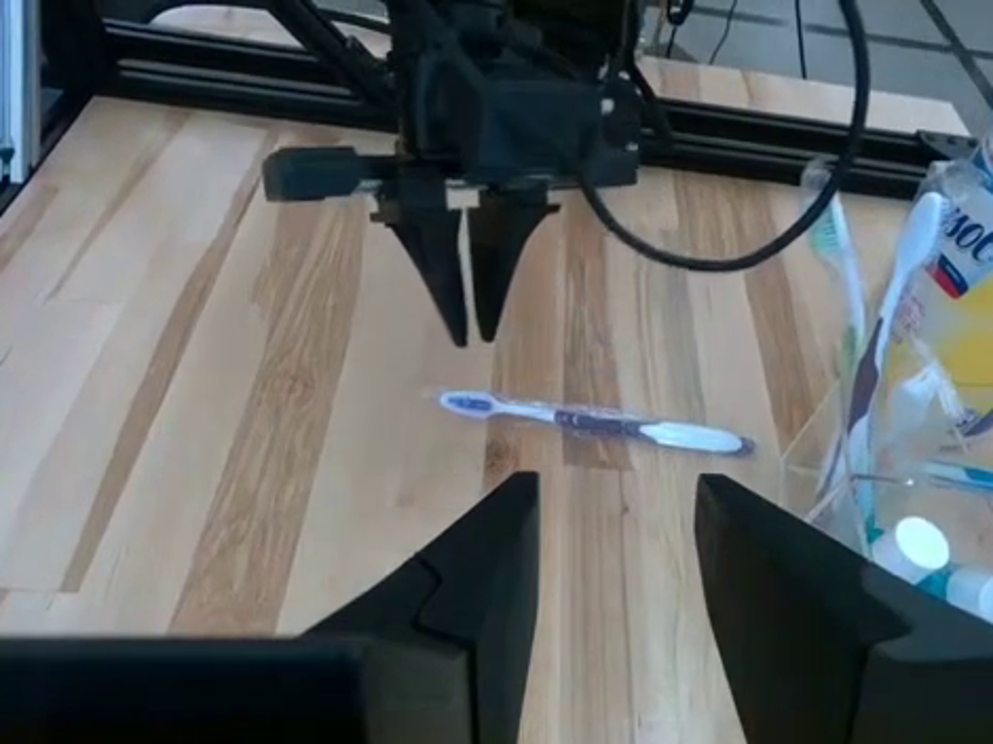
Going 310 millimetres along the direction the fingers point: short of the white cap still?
No

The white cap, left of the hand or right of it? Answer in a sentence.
To bring the tool in line with the white cap, nudge it right.

